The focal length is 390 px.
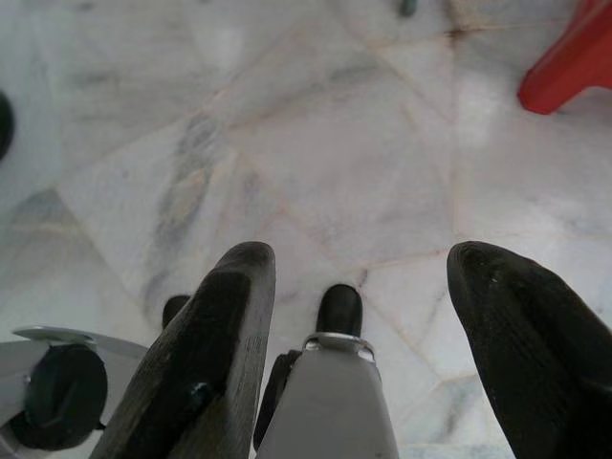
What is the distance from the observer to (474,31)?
70.6cm

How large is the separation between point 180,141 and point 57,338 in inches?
18.81

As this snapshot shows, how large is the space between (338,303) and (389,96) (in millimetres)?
379

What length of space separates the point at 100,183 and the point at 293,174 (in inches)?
14.82

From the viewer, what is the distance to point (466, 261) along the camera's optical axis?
0.092 meters

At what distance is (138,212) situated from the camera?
0.730 metres

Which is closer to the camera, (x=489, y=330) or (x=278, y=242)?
(x=489, y=330)

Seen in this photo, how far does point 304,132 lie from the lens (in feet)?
2.327

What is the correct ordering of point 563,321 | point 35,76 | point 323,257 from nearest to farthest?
1. point 563,321
2. point 323,257
3. point 35,76

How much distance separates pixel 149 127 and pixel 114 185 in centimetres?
12.9

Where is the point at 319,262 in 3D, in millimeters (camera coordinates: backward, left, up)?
(-674, -25, -67)

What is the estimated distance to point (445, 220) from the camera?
0.662 metres

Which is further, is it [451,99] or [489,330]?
[451,99]

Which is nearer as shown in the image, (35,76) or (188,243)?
(188,243)

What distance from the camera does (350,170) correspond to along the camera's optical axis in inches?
27.19

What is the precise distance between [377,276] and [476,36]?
469 mm

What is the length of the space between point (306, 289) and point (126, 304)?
0.332m

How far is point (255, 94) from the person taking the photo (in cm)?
73.2

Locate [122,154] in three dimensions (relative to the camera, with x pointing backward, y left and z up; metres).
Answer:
(-0.754, 0.353, 0.133)

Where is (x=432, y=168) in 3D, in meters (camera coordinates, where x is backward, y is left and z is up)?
(-0.677, -0.221, 0.095)

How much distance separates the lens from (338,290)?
65.2 cm

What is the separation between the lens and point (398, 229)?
66.7 cm

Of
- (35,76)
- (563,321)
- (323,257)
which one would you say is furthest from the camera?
(35,76)
